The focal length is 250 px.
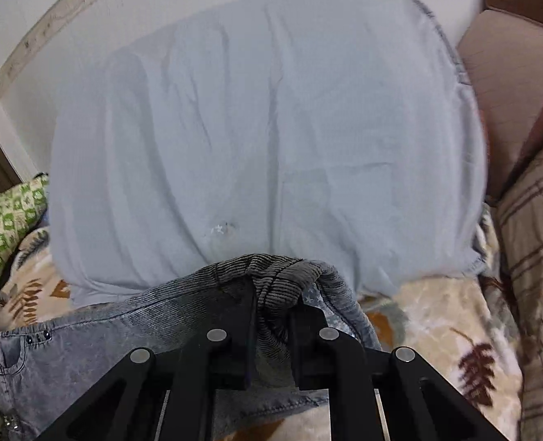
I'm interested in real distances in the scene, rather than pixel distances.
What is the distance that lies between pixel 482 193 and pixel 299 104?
0.719 ft

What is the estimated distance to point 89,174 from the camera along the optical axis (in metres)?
0.258

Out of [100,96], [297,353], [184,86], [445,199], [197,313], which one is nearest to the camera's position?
[297,353]

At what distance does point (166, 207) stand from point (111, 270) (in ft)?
0.399

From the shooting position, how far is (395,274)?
8.19 inches

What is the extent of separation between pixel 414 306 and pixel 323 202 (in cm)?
17.1

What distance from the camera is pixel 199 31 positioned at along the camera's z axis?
22.3 centimetres

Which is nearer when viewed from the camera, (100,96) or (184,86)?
(184,86)

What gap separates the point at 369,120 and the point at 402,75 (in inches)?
2.68

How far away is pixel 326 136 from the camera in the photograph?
0.208 metres

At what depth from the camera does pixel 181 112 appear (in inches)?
9.02

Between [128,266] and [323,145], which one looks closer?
[323,145]

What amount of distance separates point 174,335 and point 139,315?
0.104 feet

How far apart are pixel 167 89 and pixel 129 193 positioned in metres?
0.123

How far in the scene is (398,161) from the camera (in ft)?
0.659

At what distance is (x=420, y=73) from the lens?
197 mm

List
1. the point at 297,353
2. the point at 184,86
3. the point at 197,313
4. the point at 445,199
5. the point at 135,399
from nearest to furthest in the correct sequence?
the point at 135,399 < the point at 297,353 < the point at 197,313 < the point at 445,199 < the point at 184,86

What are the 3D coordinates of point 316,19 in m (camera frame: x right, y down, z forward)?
(0.048, -0.211, 0.198)

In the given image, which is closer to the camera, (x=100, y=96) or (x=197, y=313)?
(x=197, y=313)

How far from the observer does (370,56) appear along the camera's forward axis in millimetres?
195

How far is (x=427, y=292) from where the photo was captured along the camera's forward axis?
25.3cm

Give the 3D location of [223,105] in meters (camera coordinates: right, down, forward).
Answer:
(-0.045, -0.111, 0.221)

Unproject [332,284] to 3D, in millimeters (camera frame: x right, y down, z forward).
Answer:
(31, 32, 120)
